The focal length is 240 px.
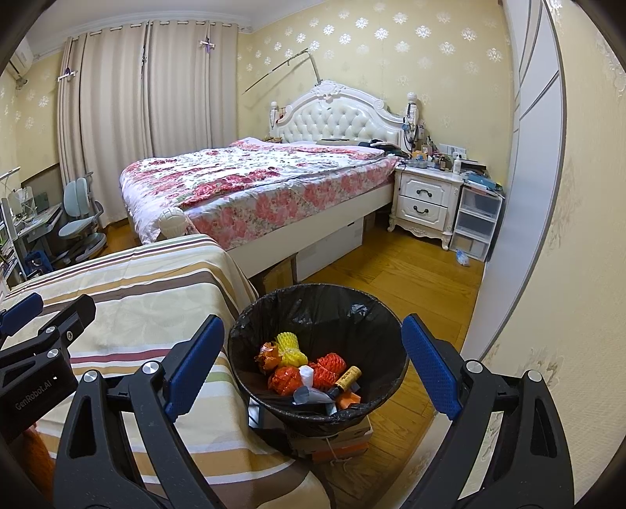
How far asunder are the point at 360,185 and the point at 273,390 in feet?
4.350

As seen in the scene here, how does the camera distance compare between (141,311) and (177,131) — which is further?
(177,131)

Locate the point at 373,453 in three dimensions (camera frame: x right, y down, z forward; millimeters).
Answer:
(192, 645, 555)

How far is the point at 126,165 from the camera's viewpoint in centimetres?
204.6

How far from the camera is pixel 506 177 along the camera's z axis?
1470 mm

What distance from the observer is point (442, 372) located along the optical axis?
0.070 meters

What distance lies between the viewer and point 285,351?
0.394 meters

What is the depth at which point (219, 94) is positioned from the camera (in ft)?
8.564

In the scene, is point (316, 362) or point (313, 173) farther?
point (313, 173)

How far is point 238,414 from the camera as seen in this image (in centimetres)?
18.8

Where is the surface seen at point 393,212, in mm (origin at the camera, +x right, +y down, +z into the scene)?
(650, -331, 1872)

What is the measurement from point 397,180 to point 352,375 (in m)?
1.677

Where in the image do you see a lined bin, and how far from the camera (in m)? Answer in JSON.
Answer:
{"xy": [333, 309], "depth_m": 0.439}

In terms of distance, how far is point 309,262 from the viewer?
1381 mm

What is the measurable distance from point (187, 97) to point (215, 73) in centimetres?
54.9

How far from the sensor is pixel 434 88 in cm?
157.1

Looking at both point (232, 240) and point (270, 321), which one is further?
point (232, 240)

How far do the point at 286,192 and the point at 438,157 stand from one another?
142.7 centimetres
